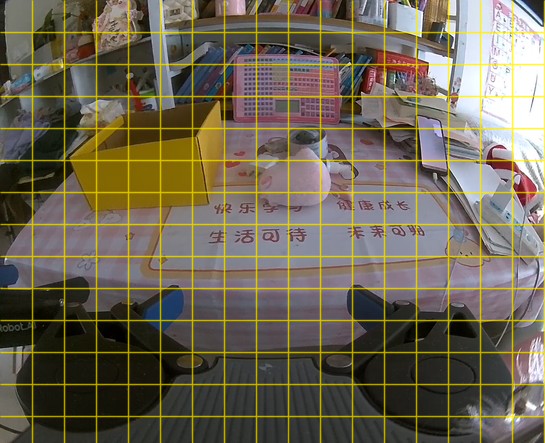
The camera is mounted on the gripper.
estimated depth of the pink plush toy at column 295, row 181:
359 millimeters
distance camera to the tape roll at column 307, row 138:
485 millimeters
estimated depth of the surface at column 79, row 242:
344 millimeters
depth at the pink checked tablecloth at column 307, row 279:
297 millimeters
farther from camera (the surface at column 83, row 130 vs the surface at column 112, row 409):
The surface at column 83, row 130
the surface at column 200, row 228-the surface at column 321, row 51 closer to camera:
The surface at column 200, row 228
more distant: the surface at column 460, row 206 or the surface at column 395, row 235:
The surface at column 460, row 206
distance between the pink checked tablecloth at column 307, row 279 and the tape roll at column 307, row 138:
308 millimeters
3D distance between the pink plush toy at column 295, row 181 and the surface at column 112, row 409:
349 millimeters
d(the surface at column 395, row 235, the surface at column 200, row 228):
291 millimeters
